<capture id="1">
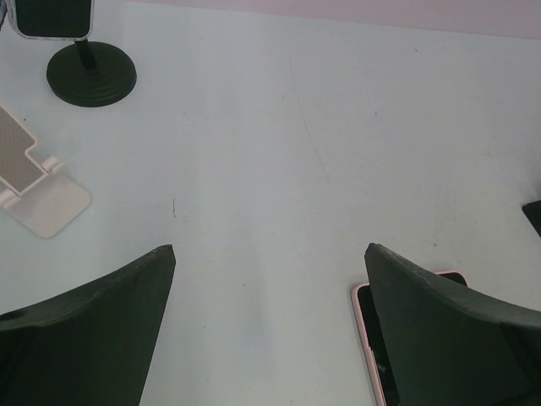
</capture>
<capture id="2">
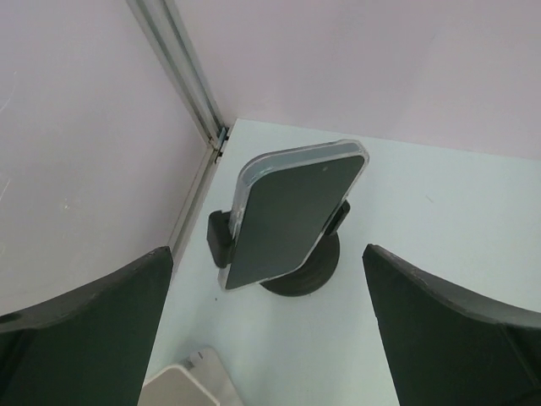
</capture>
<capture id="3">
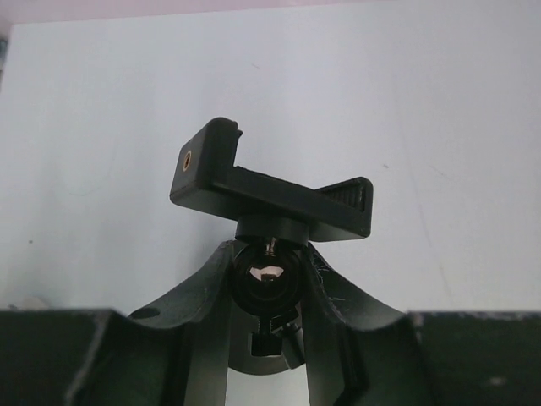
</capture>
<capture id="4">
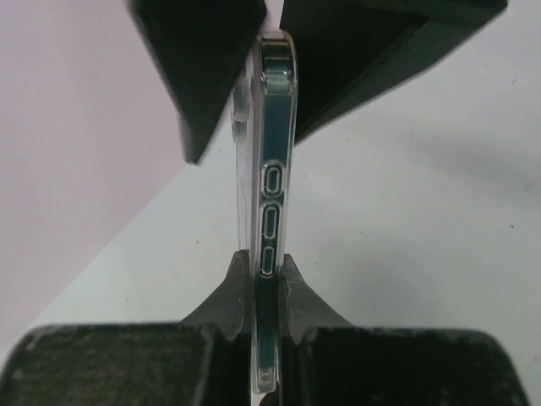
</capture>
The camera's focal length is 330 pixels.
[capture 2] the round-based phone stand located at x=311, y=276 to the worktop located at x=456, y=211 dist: 19 centimetres.
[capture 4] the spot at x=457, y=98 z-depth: 38 centimetres.
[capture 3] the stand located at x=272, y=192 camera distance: 11 centimetres.
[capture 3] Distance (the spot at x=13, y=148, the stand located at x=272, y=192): 36 centimetres.
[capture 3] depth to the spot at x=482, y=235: 30 centimetres.
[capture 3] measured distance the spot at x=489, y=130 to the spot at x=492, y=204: 8 centimetres.
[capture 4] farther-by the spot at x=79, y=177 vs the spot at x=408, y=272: 31 centimetres.
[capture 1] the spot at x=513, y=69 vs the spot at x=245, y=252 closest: The spot at x=245, y=252.
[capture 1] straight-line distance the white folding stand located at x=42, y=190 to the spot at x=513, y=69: 83 centimetres.
